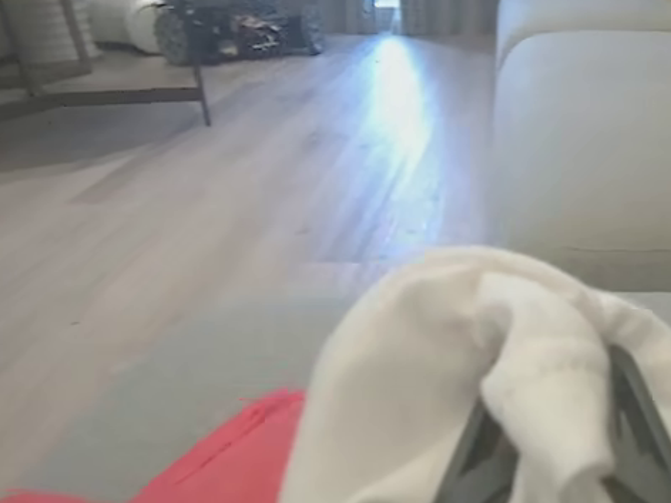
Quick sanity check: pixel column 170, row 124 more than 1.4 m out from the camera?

Yes

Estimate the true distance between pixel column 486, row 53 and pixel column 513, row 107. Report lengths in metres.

Roughly 2.35 m.

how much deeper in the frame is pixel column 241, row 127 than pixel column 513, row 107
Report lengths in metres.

by 1.30 m

